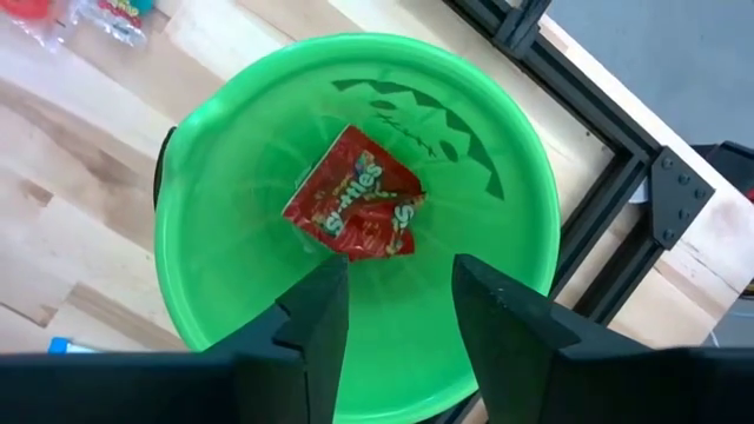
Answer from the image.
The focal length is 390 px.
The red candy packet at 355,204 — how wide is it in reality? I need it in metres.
0.085
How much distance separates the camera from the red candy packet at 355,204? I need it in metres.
0.266
